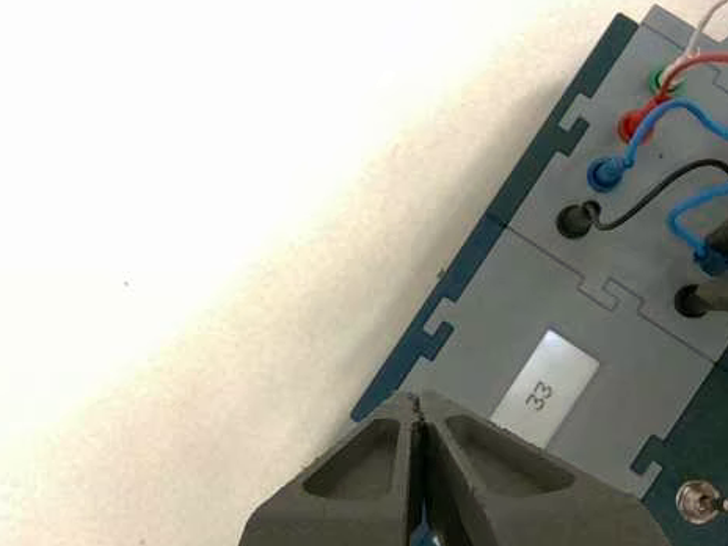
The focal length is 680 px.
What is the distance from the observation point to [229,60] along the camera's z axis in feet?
1.278

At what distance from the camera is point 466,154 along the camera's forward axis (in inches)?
14.73

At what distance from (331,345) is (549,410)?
0.135 metres

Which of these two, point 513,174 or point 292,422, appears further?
point 292,422

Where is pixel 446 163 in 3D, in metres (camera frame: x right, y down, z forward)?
(0.045, -0.059, 0.375)

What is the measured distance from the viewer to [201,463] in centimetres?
37.2

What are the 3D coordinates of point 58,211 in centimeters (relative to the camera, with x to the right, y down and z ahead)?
(-17.4, -3.5, 39.1)

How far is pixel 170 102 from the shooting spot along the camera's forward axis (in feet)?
1.281

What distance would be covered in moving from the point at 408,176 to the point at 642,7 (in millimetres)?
157

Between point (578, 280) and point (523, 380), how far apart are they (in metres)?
0.047

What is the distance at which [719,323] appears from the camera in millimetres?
272

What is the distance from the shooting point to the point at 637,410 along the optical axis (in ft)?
0.891

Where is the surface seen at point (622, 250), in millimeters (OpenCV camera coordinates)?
(105, -9, 276)

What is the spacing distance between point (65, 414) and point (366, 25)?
27.6cm

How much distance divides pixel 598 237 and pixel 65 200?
0.952 feet

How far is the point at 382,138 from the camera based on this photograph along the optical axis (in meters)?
0.379

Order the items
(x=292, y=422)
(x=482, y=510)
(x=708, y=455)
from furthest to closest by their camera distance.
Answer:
(x=292, y=422)
(x=708, y=455)
(x=482, y=510)

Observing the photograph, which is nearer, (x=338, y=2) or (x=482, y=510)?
(x=482, y=510)

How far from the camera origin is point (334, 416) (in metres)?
0.368

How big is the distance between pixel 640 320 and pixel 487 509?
21.3 cm

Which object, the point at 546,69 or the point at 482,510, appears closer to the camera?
the point at 482,510

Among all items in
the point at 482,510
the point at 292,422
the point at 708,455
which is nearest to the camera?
the point at 482,510

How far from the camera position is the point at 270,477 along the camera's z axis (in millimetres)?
368
